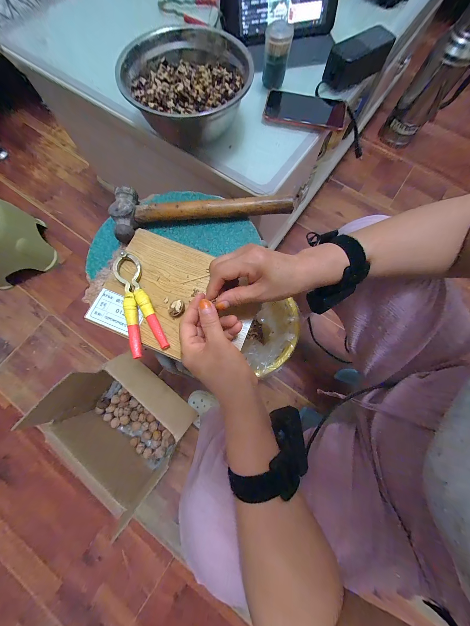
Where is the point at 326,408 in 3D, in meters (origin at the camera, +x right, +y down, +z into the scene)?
(0.315, 0.329, 0.699)

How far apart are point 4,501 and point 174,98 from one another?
120.5 centimetres

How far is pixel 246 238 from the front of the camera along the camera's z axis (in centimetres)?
35.3

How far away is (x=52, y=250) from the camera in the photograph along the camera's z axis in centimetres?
83.4

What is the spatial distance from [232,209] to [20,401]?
96.6 centimetres

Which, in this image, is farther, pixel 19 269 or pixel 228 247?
pixel 19 269

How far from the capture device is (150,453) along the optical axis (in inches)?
25.34

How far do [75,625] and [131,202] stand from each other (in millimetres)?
1170

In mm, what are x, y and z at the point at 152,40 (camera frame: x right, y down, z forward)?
(-148, -488, 363)

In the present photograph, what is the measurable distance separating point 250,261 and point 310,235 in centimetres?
42.4

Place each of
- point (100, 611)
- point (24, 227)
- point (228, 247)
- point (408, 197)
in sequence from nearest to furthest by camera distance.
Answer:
point (228, 247), point (100, 611), point (24, 227), point (408, 197)

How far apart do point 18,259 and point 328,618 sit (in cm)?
112.7

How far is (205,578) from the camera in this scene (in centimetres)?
21.3

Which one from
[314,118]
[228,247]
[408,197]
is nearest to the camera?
[228,247]

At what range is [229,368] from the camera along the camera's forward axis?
0.683 ft

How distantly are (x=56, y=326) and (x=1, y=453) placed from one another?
1.459 ft

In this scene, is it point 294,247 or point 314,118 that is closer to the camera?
point 314,118

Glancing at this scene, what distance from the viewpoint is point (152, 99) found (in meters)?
0.34

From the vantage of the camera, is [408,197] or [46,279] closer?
[46,279]

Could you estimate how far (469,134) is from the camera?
1.00 m

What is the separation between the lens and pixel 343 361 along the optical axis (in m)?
0.74

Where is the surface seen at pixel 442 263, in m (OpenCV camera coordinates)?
(0.256, -0.061, 0.250)

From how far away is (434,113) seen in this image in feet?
2.88
